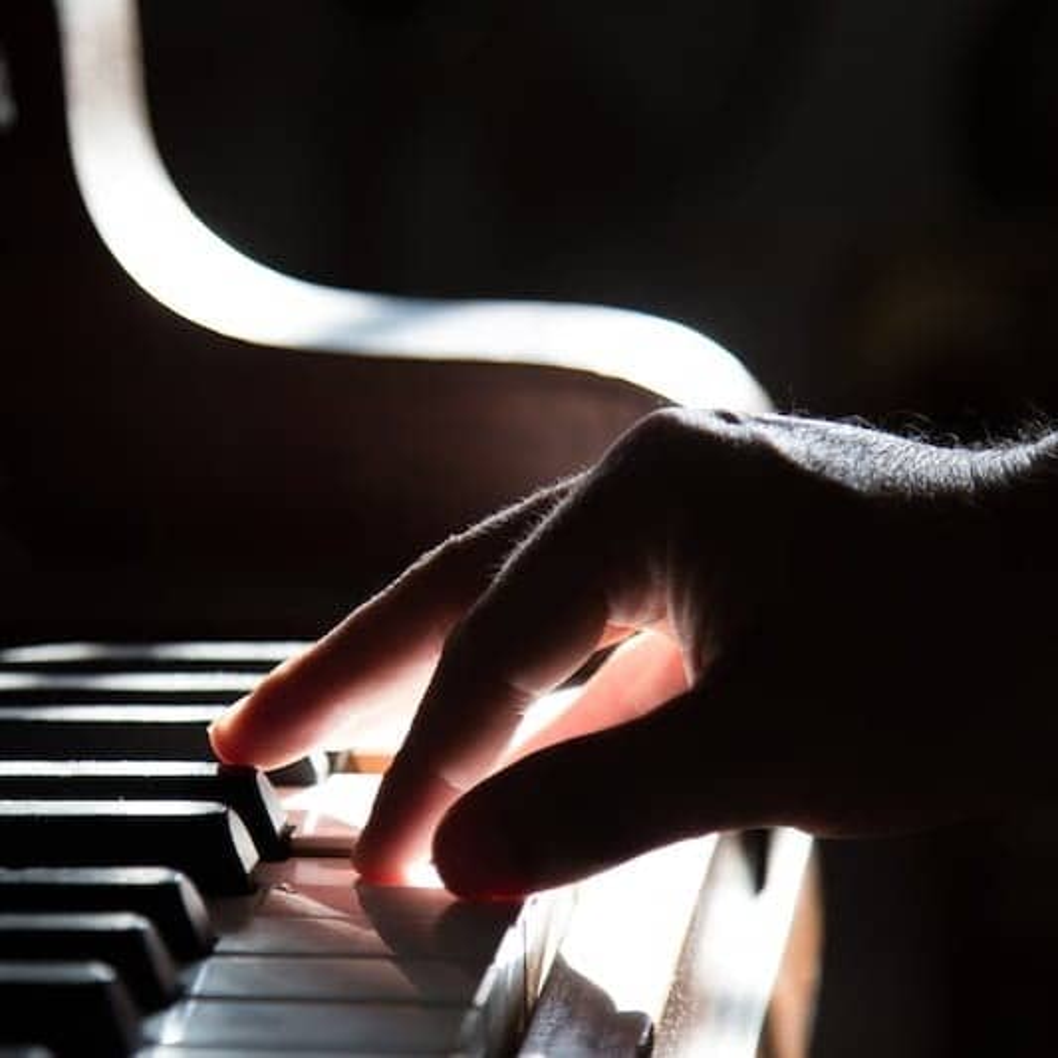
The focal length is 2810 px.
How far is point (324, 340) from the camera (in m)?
0.69
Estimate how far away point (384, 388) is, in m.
0.69
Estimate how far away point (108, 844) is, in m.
0.53
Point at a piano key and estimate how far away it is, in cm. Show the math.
Location: (314, 1027)
Opposite edges: (143, 1023), (477, 1031)
Size in the image = √((477 − 143)² + (1031 − 1023)²) = 334 px
Actual size ≈ 5.5 cm
Depth = focal length × actual size ÷ size in the image = 2810 × 5.5 ÷ 334 = 46.3 cm
